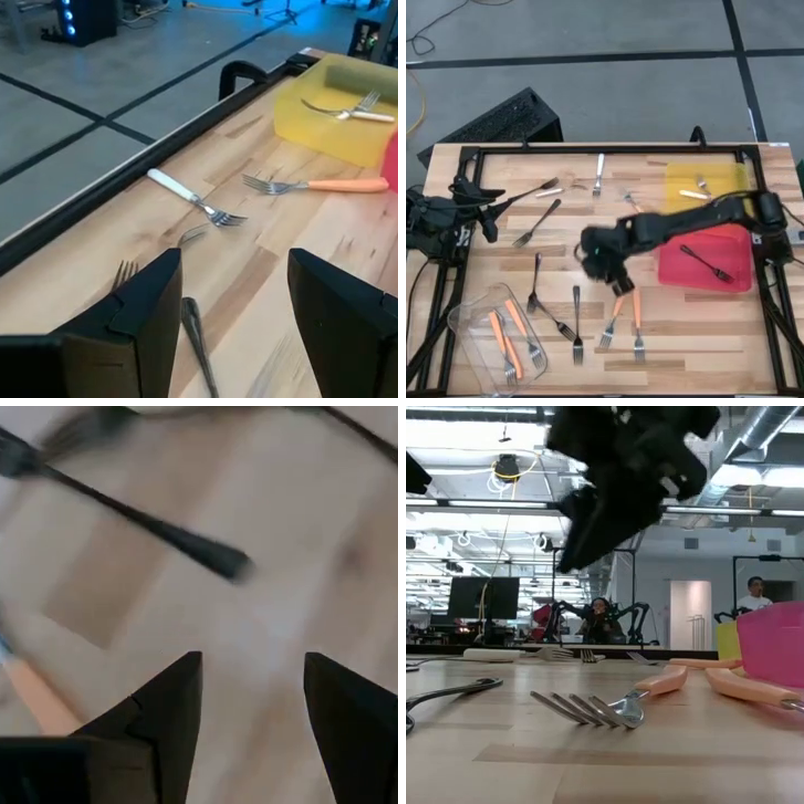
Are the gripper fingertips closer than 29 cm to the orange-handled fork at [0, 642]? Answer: Yes
